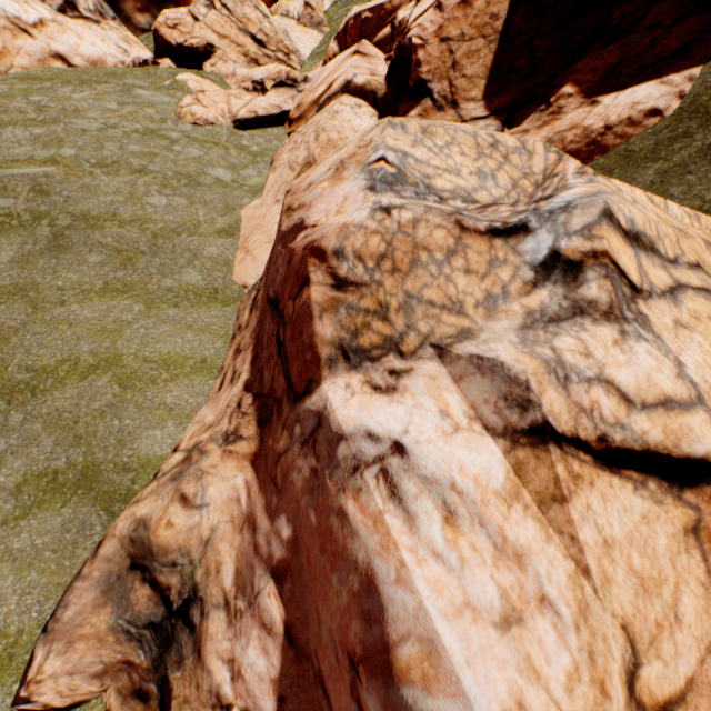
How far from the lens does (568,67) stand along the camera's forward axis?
12266mm

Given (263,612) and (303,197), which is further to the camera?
(303,197)

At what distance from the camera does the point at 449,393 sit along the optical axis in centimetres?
363

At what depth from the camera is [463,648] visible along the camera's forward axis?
228 centimetres

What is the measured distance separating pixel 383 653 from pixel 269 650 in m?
2.91

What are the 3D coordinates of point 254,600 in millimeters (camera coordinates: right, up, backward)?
(-1424, -3470, -5035)

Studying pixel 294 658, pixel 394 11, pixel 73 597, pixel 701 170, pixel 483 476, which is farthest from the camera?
pixel 394 11

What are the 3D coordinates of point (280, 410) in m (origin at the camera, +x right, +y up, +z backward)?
(-1.23, -0.90, -5.81)

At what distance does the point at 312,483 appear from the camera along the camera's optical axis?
170 inches

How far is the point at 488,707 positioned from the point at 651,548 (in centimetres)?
203

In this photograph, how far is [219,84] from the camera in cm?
2062

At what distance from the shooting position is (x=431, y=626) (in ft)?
8.05

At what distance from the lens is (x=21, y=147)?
14172 millimetres

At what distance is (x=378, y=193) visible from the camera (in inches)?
186

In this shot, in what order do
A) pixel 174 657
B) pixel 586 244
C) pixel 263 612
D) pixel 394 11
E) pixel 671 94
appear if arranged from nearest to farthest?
pixel 586 244 < pixel 263 612 < pixel 174 657 < pixel 671 94 < pixel 394 11

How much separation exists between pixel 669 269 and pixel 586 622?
442 cm

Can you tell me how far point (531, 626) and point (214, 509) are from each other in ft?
18.6

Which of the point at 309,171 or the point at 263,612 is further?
the point at 309,171

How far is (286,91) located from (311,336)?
20.4m

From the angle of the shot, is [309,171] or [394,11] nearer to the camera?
[309,171]

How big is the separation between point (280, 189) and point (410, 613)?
13937 mm

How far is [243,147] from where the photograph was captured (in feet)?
55.6

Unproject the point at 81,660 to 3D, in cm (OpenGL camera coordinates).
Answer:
(-490, -546, -636)
